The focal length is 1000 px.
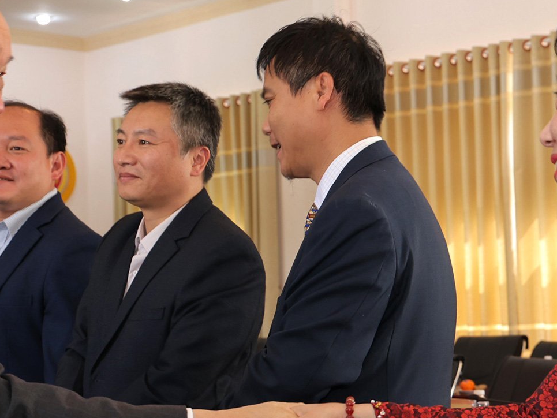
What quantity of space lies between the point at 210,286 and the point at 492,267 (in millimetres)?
4366

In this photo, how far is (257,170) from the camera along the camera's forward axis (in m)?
7.79

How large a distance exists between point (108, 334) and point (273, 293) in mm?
5278

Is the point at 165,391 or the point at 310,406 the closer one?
the point at 310,406

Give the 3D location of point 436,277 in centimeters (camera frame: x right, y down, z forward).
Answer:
(30, 13, 191)

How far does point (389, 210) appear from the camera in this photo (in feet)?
6.04

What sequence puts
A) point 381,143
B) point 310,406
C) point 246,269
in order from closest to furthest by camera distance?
point 310,406 < point 381,143 < point 246,269

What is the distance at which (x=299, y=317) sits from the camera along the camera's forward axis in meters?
1.80

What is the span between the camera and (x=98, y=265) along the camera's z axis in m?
2.69

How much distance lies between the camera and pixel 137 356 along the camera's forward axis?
7.89 ft

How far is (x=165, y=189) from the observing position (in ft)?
8.74

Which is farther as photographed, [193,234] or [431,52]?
[431,52]

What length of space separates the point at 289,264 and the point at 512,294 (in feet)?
6.31

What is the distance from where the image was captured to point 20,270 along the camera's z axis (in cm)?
264

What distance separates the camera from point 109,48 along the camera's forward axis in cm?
919

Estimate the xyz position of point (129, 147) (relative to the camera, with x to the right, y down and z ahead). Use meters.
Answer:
(-0.41, -0.17, 2.72)

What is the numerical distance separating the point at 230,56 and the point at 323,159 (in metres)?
6.18

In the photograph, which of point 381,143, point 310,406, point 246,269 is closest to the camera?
point 310,406

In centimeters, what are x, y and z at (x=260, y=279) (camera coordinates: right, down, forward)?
(-5, 17, 246)

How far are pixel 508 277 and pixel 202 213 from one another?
4.13 metres

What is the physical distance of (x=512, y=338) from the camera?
5810mm

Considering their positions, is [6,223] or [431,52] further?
[431,52]

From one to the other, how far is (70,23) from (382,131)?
11.0 ft
